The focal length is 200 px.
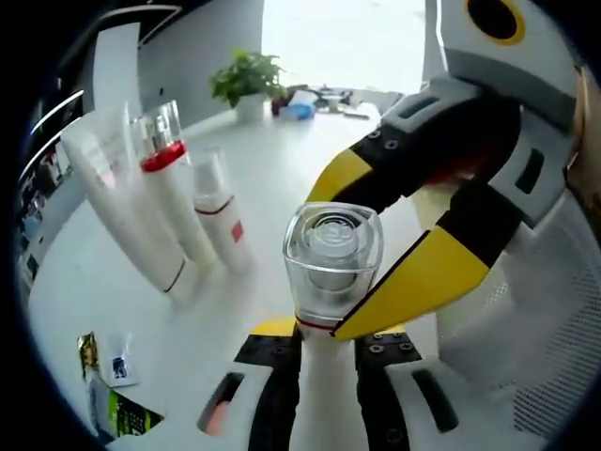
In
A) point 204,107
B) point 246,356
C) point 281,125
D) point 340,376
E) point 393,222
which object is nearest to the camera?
point 246,356

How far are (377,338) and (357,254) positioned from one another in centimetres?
5.0

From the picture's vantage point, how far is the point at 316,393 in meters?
0.11

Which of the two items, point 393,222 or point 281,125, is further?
point 281,125

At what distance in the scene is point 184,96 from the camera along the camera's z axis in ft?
5.59

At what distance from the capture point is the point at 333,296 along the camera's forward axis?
0.07 meters

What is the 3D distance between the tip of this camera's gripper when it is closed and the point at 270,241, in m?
0.12

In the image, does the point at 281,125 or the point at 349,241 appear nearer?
the point at 349,241

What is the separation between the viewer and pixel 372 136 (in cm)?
7.5

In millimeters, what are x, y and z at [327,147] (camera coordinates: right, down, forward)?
(18, -204, 452)

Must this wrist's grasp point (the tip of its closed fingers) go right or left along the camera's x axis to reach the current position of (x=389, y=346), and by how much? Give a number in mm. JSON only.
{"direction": "right", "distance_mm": 33}

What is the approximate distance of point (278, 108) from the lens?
0.79 metres

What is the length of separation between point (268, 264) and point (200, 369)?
124mm

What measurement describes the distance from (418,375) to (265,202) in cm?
27.0

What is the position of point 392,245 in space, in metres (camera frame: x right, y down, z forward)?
(0.083, 0.016, 0.216)

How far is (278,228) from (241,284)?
0.08m

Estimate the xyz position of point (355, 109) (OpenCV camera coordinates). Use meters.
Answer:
(0.202, -0.692, 0.968)

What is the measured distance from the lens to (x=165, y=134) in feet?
0.35

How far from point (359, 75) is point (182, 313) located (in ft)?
7.47

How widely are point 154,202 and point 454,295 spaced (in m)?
0.18

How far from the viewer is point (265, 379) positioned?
0.05 m

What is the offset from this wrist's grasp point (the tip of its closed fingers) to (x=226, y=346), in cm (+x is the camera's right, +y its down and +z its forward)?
(-7.4, 4.4, 0.6)

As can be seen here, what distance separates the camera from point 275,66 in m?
0.65

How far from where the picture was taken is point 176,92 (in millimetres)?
1631

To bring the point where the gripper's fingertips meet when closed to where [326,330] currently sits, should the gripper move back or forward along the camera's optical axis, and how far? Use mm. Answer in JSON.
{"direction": "back", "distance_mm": 48}

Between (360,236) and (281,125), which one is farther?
(281,125)

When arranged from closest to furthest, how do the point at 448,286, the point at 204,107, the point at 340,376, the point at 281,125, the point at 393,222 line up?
1. the point at 448,286
2. the point at 340,376
3. the point at 393,222
4. the point at 281,125
5. the point at 204,107
